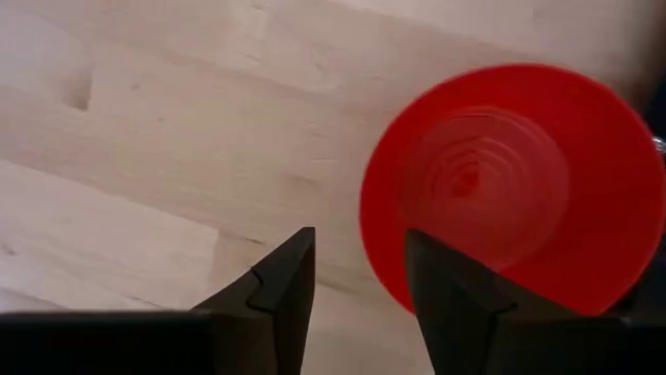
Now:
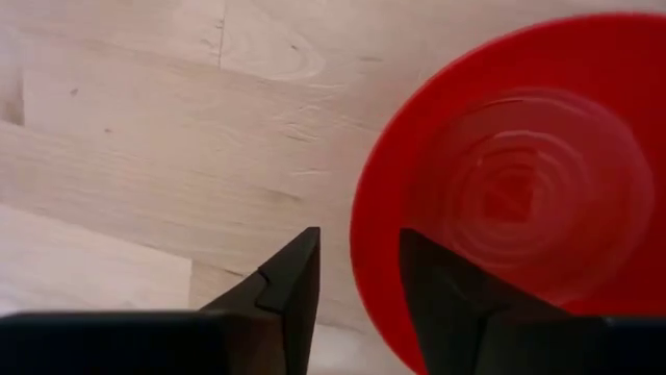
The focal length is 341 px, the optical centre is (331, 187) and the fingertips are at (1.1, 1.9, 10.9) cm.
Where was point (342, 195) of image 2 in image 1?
[348, 180]
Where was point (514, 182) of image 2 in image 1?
[474, 175]
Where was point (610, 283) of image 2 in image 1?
[538, 251]
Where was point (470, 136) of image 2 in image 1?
[446, 139]
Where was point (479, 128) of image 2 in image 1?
[450, 133]
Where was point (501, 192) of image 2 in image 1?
[464, 181]
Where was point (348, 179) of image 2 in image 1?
[353, 168]
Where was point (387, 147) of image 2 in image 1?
[385, 142]
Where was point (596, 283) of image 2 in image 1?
[529, 251]
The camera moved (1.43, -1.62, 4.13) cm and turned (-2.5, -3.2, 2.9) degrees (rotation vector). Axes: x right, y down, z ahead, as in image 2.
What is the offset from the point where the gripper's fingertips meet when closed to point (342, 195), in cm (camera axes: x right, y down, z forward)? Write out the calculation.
Same point in image 1: (348, 180)
Lens distortion: small
Corrected for the turn = (348, 180) rotated by (2.5, 3.2, -2.9) degrees = (366, 164)
Disparity in y = 164 - 195 = -31 px
Pixels from centre = 164 - 187 = -23 px
Depth = (focal length × move down - pixels from centre × move ahead) / disparity = (341 × (-1.62) - (-23) × 4.13) / (-31) = (-552.42 - (-94.99)) / (-31) = -457.43 / (-31) = 14.8 cm
Right of the camera = (x - centre x) × depth / focal length = (342 - 331) × 14.8 / 341 = 0.5 cm
Down from the camera = (y - centre y) × depth / focal length = (195 - 187) × 14.8 / 341 = 0.3 cm
Offset = (right, down, depth) - fingertips = (0.5, 0.3, 14.8) - (1.1, 1.9, 10.9) = (-0.6, -1.6, 3.9) cm
Between the fingers? no
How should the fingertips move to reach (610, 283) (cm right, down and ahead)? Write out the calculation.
Same point in image 1: (538, 251)
Lens distortion: small
Corrected for the turn = (538, 251) rotated by (2.5, 3.2, -2.9) degrees = (566, 226)
Disparity in y = 226 - 283 = -57 px
Pixels from centre = 226 - 187 = 39 px
Depth = (focal length × move down - pixels from centre × move ahead) / disparity = (341 × (-1.62) - 39 × 4.13) / (-57) = (-552.42 - 161.07) / (-57) = -713.49 / (-57) = 12.5 cm
Right of the camera ≈ 10.4 cm
Down from the camera ≈ 3.6 cm
Offset = (right, down, depth) - fingertips = (10.4, 3.6, 12.5) - (1.1, 1.9, 10.9) = (9.3, 1.7, 1.6) cm
Between the fingers? no
